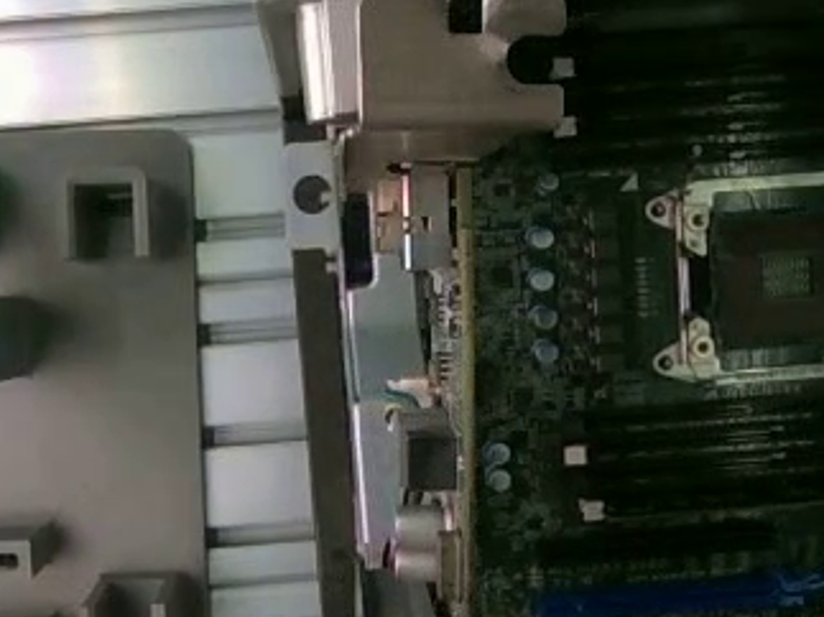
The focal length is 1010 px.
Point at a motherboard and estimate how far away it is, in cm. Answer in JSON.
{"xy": [809, 340], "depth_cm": 37.0}
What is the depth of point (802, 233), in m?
0.367
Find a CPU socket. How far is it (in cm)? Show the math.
Position in the image: (787, 258)
Endpoints: (773, 176), (784, 377)
Span in the image = sqrt((784 - 773)^2 + (377 - 176)^2) = 201 px
Actual span: about 7.4 cm
Distance from the camera = focal length * actual span / span in the image = 1010 * 7.4 / 201 = 37.2 cm
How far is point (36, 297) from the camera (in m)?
0.380
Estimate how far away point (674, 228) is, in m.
0.366
